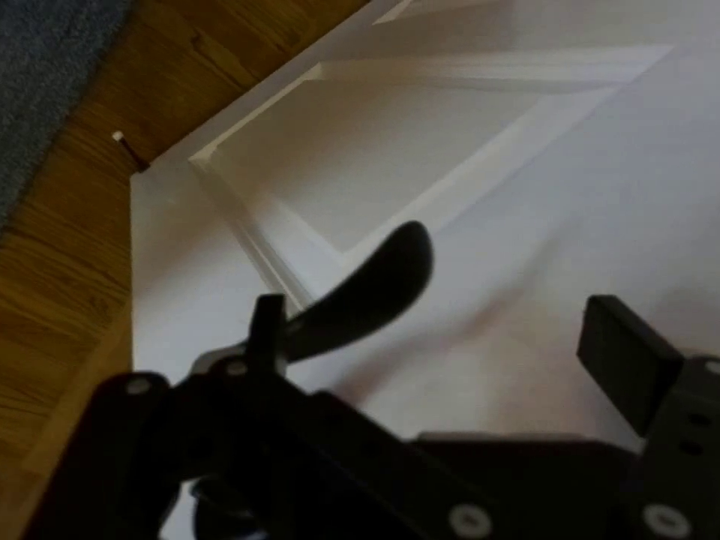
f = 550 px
Q: Distance from camera to point (23, 229) minus distance to point (701, 519): what is it?
Options: 0.897 metres | 0.569 metres | 1.412 metres | 0.361 metres
A: 0.897 metres
Q: please estimate depth for point (95, 104)
Options: 0.949 metres | 0.673 metres
A: 0.949 metres
Q: Let me know the depth of point (583, 451).
Options: 0.095 metres | 0.060 metres
A: 0.095 metres
Q: how far point (701, 519) from point (220, 81)
Options: 1.072 metres | 1.737 metres
A: 1.072 metres
Q: what is distance of point (79, 65) to the camera
Options: 0.920 metres | 0.538 metres | 0.315 metres | 0.184 metres
A: 0.920 metres
